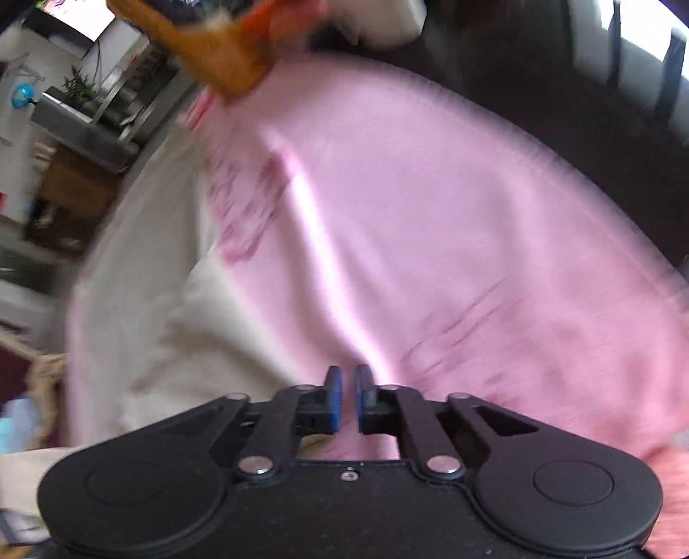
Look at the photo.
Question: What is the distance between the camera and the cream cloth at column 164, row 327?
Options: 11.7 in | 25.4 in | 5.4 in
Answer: 11.7 in

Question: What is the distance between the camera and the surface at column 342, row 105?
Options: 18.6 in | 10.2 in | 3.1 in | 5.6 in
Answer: 10.2 in

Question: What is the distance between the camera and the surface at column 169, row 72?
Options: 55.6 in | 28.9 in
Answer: 55.6 in

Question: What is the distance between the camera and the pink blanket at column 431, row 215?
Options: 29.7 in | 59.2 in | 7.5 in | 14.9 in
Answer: 7.5 in

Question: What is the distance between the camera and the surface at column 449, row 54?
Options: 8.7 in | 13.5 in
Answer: 8.7 in

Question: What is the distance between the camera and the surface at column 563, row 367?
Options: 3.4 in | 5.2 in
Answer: 5.2 in

